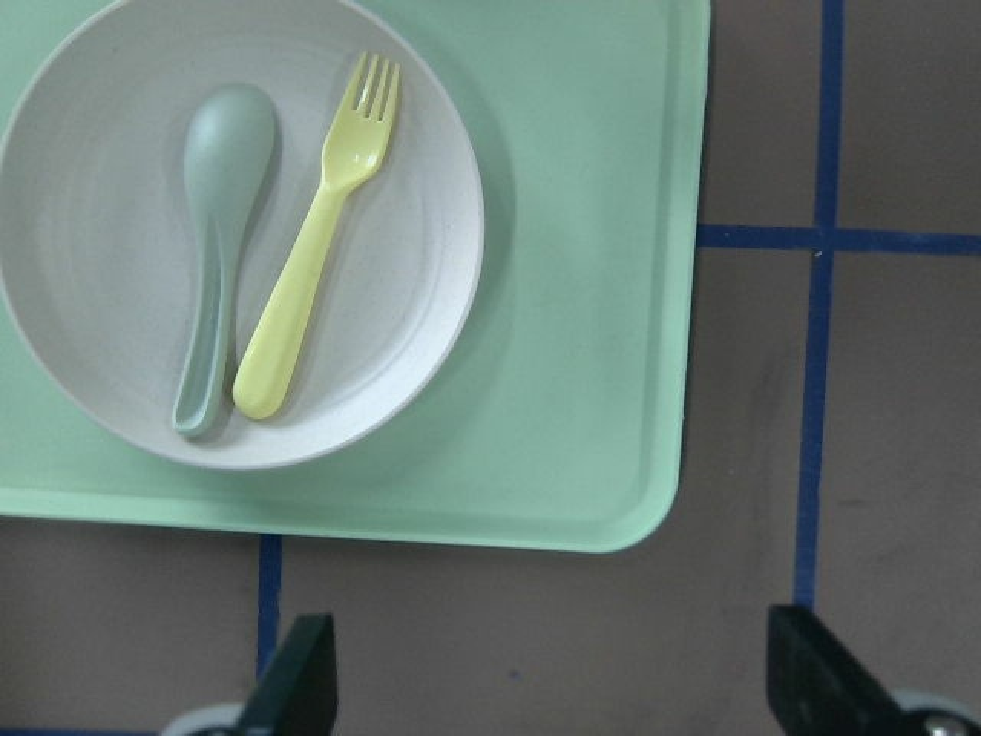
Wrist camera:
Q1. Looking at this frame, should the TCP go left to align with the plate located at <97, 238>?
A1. yep

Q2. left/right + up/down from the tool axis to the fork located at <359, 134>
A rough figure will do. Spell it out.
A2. left by seven centimetres, up by fourteen centimetres

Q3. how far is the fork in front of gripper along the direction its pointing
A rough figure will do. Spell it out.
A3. fifteen centimetres

